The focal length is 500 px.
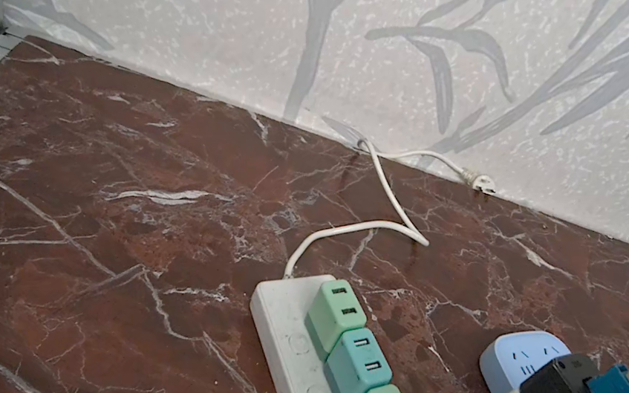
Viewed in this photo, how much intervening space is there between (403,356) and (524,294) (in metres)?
0.206

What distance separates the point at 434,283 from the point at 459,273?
0.045 metres

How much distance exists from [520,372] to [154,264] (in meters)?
0.342

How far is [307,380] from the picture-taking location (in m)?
0.373

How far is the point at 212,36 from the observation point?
63.9 centimetres

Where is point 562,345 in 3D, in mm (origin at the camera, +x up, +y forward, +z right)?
(-141, 501, 249)

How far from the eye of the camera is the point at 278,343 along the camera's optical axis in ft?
1.272

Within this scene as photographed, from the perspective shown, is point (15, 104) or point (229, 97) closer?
point (15, 104)

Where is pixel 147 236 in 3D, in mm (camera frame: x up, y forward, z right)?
(-35, 456, -153)

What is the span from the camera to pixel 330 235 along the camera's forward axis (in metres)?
0.539

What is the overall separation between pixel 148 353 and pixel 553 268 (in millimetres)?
508

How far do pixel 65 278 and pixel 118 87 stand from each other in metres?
0.267

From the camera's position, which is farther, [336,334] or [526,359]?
[526,359]

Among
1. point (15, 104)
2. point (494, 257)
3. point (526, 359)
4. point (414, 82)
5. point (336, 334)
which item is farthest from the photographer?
point (414, 82)

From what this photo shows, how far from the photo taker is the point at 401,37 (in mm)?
631

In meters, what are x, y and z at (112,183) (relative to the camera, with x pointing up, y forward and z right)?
(0.011, 0.485, -0.197)

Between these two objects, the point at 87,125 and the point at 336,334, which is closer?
the point at 336,334

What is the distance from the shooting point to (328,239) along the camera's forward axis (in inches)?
21.08

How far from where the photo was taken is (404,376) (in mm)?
446

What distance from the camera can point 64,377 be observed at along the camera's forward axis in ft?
1.133

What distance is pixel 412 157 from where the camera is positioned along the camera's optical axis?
2.366 feet

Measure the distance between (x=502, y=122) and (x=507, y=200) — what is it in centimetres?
10.5

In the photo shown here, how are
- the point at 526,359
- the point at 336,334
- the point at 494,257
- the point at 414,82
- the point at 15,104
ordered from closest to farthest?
the point at 336,334 < the point at 526,359 < the point at 15,104 < the point at 494,257 < the point at 414,82
